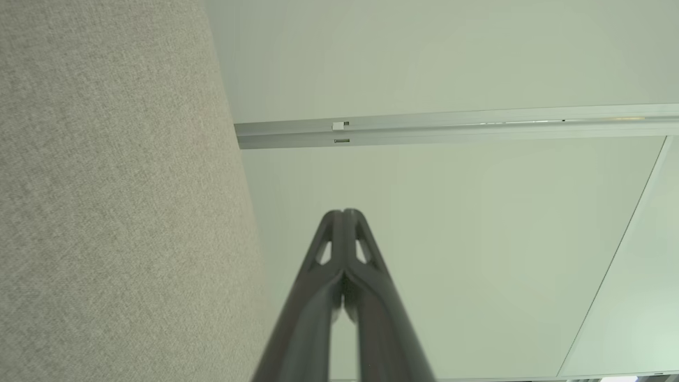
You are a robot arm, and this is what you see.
Say whether the spot at (x=352, y=166) is located less than 1 meter from the camera that shot this. Write 1 for yes and 0 for no. 1
Which lies at the greater depth: the spot at (x=168, y=114) or the spot at (x=661, y=130)? Tell me briefly. The spot at (x=661, y=130), I'd say.
Looking at this photo, what's the depth of the spot at (x=142, y=102), in meters? A rough figure will do. Tell me briefly. Roughly 0.23 meters.
Which is closer to where the photo was taken from, the spot at (x=158, y=379) or the spot at (x=451, y=181)? Tell me briefly. Should be the spot at (x=158, y=379).
How distant is the spot at (x=352, y=166) from the spot at (x=142, y=102), in meters? A rough figure will do. Tell me briefly. Somewhere around 0.61 meters.
Distance, the spot at (x=158, y=379) to the spot at (x=451, y=181), in meters? A rough figure will do. Tell me briefly. Roughly 0.73 meters in a straight line.
